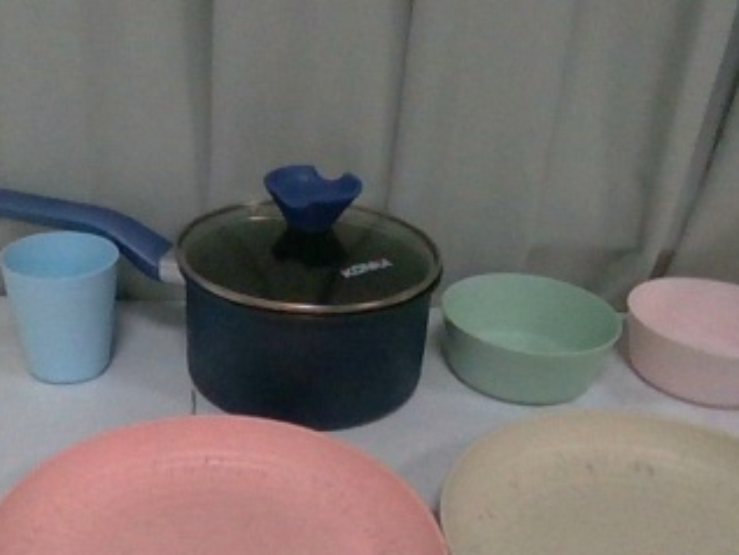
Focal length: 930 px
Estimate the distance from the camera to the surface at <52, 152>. 63.6 centimetres
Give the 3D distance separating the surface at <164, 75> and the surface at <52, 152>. 9.7 centimetres
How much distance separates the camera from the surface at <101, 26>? 60.0 centimetres
